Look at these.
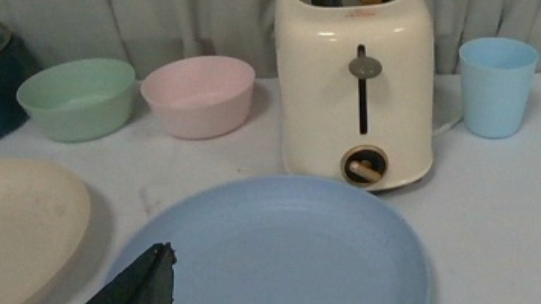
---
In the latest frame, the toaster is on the right.
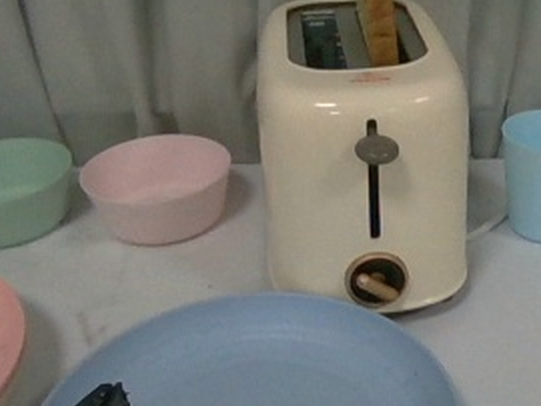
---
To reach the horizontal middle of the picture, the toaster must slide left.
